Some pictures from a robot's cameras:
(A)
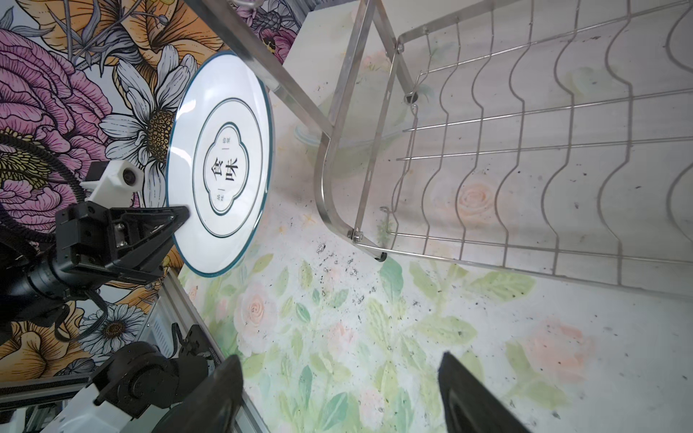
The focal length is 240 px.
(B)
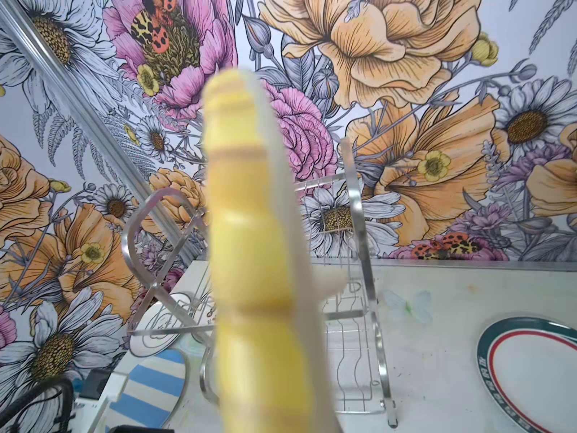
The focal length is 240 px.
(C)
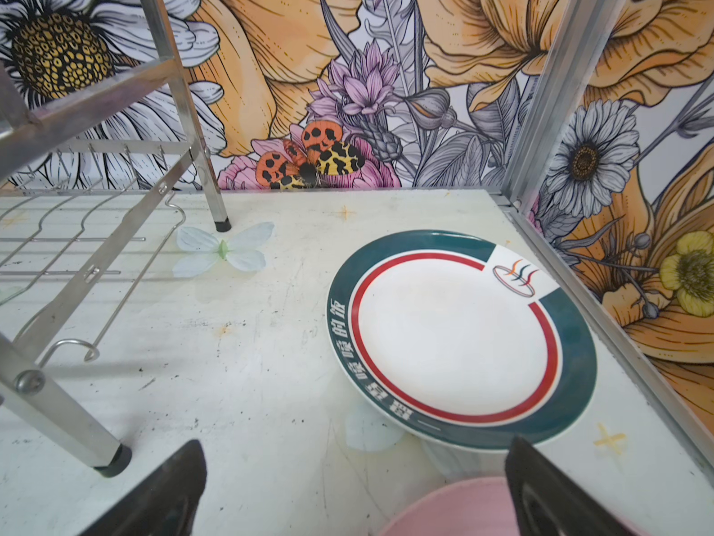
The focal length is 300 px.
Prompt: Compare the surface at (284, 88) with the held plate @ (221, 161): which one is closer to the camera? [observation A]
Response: The surface at (284, 88)

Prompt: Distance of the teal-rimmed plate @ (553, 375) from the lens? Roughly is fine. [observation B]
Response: 380mm

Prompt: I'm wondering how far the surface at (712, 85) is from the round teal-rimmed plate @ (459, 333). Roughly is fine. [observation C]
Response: 279mm

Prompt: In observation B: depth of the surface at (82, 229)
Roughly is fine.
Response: 668mm

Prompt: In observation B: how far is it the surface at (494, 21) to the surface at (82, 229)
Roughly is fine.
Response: 959mm

